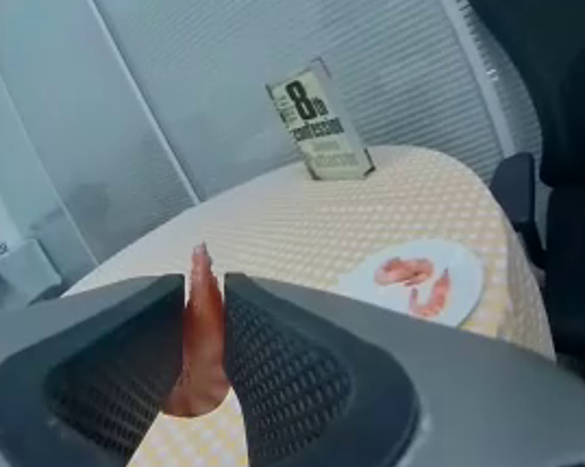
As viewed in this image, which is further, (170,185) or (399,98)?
(170,185)

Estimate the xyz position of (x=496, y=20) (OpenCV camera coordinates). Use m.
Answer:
(0.512, -0.440, 0.639)

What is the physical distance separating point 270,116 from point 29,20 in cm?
141.9

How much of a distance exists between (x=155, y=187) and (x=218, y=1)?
85.6 centimetres

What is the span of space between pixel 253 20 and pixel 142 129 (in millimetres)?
673

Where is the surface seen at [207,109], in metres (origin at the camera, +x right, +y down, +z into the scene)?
(-0.292, -0.430, 1.081)

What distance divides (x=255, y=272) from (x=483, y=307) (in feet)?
1.08

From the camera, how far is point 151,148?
4.126 feet

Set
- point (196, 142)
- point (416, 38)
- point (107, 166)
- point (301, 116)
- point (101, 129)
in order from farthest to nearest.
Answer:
point (107, 166)
point (101, 129)
point (196, 142)
point (416, 38)
point (301, 116)

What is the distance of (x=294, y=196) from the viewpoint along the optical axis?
2.488 ft

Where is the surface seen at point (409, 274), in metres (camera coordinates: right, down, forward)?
(0.125, 0.047, 0.375)

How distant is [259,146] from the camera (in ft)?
3.62

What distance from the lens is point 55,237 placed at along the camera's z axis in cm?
200.5

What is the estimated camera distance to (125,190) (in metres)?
1.45

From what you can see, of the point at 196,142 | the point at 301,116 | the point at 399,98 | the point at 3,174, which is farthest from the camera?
the point at 3,174

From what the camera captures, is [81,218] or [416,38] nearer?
[416,38]

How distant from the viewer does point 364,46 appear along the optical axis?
826 mm

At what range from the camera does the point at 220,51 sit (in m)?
0.94

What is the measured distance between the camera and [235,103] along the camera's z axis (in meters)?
1.03

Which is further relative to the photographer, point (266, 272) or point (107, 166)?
point (107, 166)

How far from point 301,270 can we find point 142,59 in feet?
3.44

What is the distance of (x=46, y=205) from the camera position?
6.014 feet

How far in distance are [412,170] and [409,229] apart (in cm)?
17.6
